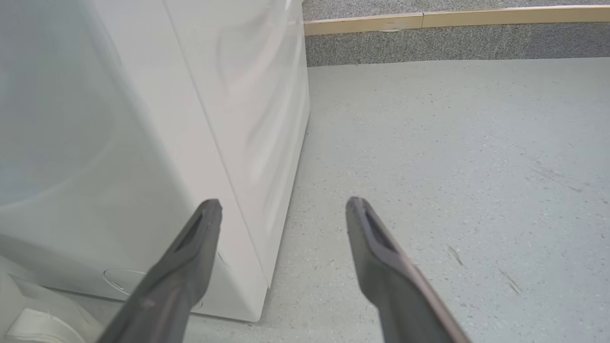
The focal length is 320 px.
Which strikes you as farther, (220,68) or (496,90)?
(496,90)

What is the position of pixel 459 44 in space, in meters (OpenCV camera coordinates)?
(0.330, -0.274, 0.691)

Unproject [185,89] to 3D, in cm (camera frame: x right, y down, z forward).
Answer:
(-6.9, -4.7, 17.7)

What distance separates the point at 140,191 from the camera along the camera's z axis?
191 millimetres

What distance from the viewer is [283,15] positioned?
1.269 ft

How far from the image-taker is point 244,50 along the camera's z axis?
0.266 metres

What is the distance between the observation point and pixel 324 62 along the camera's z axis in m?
0.737

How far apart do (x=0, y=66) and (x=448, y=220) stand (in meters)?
0.489

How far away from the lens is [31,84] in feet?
0.448

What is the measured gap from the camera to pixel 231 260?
0.264 metres

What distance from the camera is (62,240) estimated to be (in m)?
0.267

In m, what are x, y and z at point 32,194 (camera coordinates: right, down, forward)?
(-0.196, 0.017, 0.212)

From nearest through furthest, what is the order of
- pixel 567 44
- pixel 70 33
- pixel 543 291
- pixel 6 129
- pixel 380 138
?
pixel 70 33
pixel 6 129
pixel 543 291
pixel 380 138
pixel 567 44

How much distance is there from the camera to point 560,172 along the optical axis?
500 mm

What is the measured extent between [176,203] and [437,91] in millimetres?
602

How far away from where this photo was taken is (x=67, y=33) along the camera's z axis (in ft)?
0.378

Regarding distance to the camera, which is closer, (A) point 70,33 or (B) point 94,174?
(A) point 70,33

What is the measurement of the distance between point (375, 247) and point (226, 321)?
14.36 inches

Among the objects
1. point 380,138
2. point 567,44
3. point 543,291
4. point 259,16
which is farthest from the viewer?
point 567,44

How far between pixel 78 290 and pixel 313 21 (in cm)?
63.8

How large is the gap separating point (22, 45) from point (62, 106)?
0.032 metres

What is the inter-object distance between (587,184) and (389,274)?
22.08 inches

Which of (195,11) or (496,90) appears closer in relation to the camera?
(195,11)
